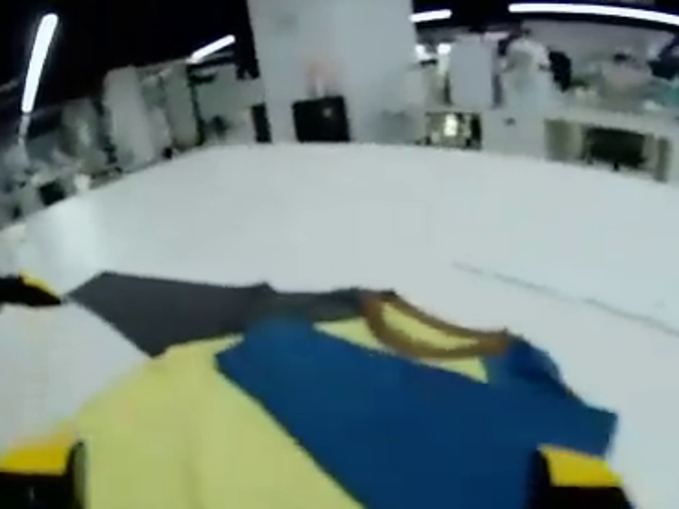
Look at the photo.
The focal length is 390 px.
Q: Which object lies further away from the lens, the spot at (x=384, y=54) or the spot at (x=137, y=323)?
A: The spot at (x=384, y=54).
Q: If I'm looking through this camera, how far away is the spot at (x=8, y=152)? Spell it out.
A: Three hundred eighty-five centimetres.
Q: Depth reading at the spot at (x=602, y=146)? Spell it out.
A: Two hundred forty-nine centimetres.
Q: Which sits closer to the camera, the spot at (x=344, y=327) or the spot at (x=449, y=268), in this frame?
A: The spot at (x=344, y=327).
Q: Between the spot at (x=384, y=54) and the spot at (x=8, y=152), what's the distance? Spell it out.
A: Five hundred thirteen centimetres.
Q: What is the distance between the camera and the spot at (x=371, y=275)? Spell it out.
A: Forty-four centimetres.
